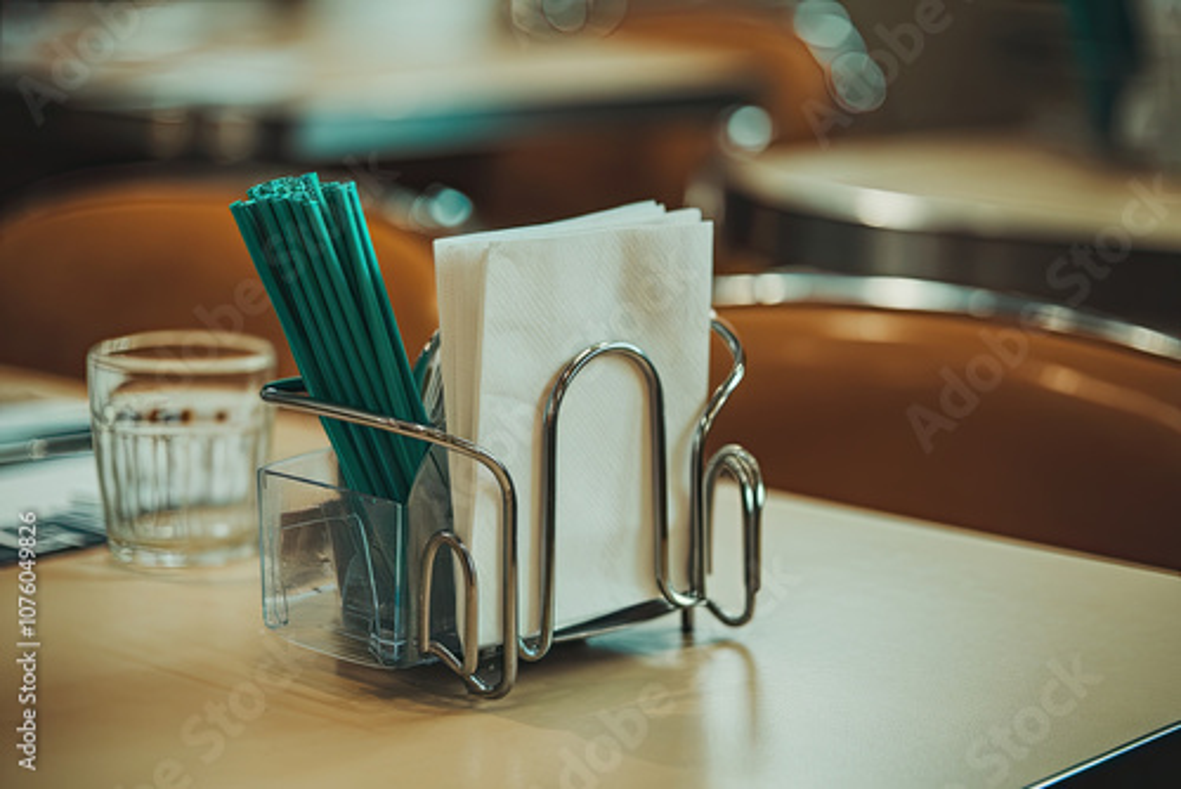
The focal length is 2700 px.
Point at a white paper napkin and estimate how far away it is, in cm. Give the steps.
Location: (601, 407)
Opposite edges: (558, 624), (586, 218)
Size in pixels = sqrt((586 - 558)^2 + (624 - 218)^2) = 407 px
True size ≈ 15.8 cm
Distance = focal length * true size / size in pixels = 2700 * 15.8 / 407 = 104.8 cm
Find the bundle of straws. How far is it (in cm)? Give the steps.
Location: (336, 320)
Opposite edges: (284, 178), (405, 501)
Size in pixels = sqrt((405 - 284)^2 + (501 - 178)^2) = 345 px
True size ≈ 13.1 cm
Distance = focal length * true size / size in pixels = 2700 * 13.1 / 345 = 102.5 cm
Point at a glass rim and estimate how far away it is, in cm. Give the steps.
Location: (185, 364)
Opposite edges: (88, 353), (272, 353)
Size in pixels = 272 - 88 = 184 px
True size ≈ 8.7 cm
Distance = focal length * true size / size in pixels = 2700 * 8.7 / 184 = 127.7 cm
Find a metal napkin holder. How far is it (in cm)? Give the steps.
Location: (468, 579)
Opposite edges: (265, 584), (761, 490)
Size in pixels = sqrt((761 - 265)^2 + (584 - 490)^2) = 505 px
True size ≈ 19.3 cm
Distance = focal length * true size / size in pixels = 2700 * 19.3 / 505 = 103.2 cm
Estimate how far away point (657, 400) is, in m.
1.07
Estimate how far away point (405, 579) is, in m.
1.02
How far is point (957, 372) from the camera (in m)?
1.44
